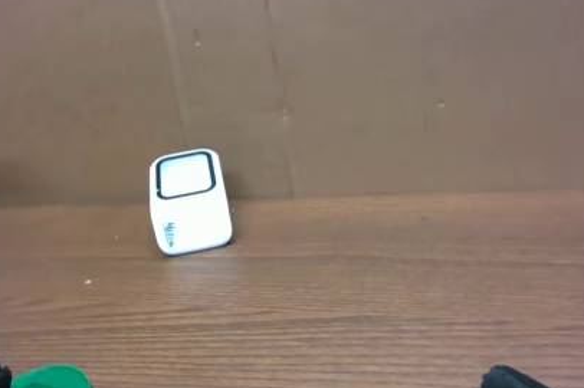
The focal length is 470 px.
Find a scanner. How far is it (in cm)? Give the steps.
Location: (189, 203)
Opposite edges: (150, 209), (226, 194)
Span in pixels = √((226 - 150)² + (209 - 194)²) = 77 px
Physical span ≈ 8.9 cm
Distance from the camera = focal length × physical span / span in pixels = 470 × 8.9 / 77 = 54.3 cm
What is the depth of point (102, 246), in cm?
60.7
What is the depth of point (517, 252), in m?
0.450
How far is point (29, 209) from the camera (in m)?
0.793
